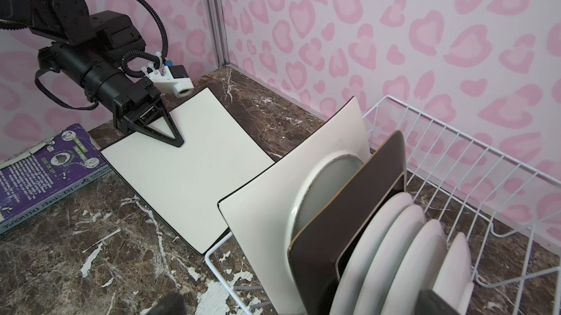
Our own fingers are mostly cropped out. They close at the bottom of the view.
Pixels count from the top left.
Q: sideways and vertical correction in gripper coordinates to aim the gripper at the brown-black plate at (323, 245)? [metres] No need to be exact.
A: Right 0.02 metres, down 0.05 metres.
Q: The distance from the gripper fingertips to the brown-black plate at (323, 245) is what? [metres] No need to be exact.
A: Approximately 0.11 metres.
